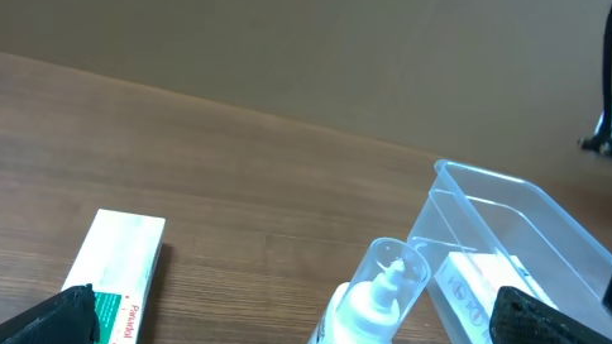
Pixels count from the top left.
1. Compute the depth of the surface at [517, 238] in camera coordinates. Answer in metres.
0.436 m
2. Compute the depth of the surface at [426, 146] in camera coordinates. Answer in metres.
0.698 m
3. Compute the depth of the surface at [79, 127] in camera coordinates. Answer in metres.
0.433 m
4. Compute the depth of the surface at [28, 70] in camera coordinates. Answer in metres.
0.500 m
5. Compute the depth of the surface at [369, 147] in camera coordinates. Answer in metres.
0.638 m
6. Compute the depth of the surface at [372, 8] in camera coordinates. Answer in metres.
0.555 m
